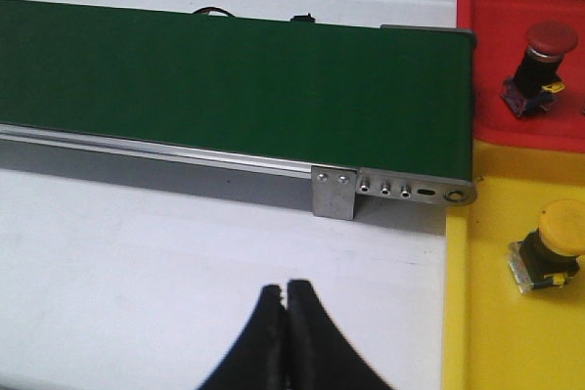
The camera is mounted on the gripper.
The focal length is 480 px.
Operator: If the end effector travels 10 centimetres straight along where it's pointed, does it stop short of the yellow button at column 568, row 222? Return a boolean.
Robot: True
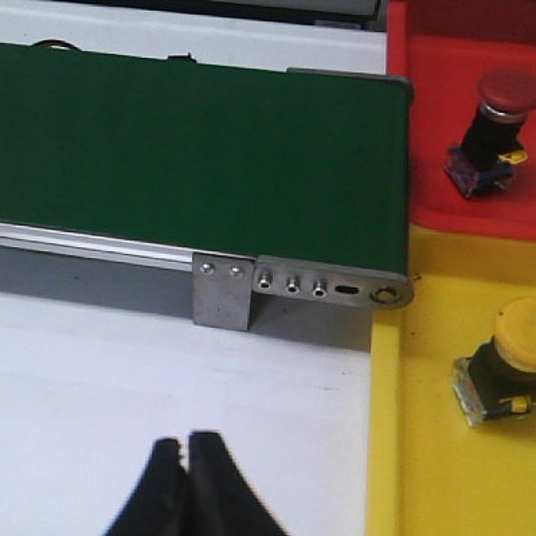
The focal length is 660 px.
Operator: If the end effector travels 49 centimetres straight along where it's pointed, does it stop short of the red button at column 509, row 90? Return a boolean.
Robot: False
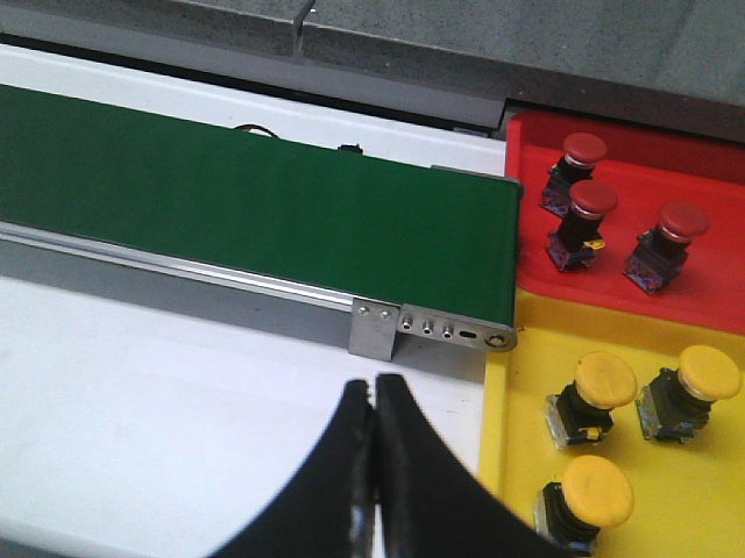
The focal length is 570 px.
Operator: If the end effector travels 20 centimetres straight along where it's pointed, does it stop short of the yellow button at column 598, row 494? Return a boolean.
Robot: False
